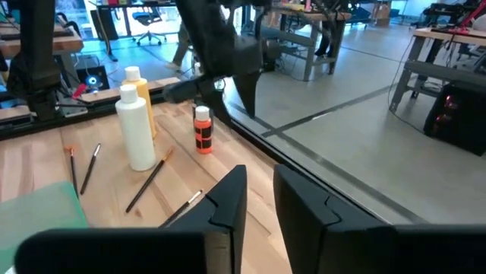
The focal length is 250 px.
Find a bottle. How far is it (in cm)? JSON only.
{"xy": [130, 106], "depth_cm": 40.9}
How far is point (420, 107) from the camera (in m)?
2.762
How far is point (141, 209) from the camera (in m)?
0.398
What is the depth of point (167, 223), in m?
0.376
